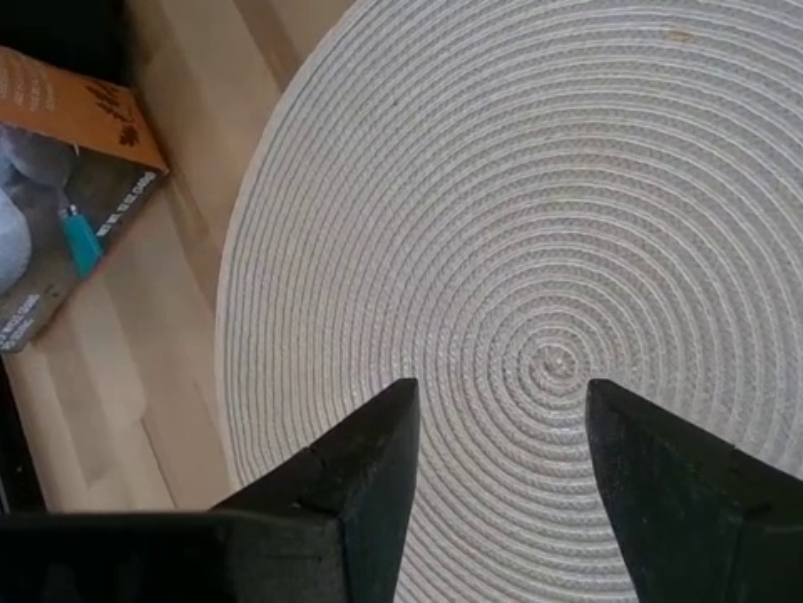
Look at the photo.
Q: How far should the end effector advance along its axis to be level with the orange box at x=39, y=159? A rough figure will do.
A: 17 centimetres
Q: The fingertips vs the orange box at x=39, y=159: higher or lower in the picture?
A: Lower
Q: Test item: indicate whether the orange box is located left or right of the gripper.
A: Left
